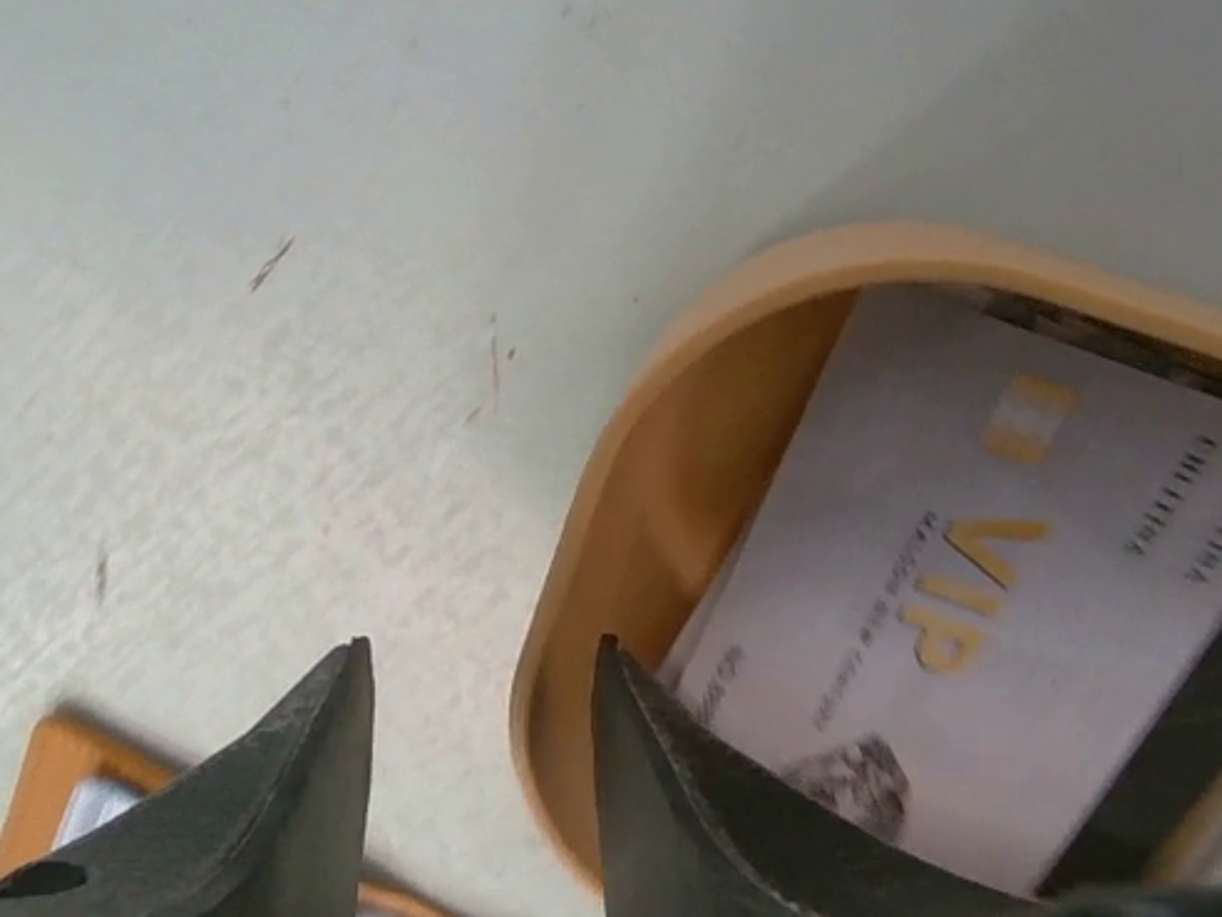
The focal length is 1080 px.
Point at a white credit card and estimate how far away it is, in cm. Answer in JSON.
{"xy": [1027, 518], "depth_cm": 14.5}
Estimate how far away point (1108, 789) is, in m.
0.159
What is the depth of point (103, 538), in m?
0.198
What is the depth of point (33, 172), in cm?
17.3
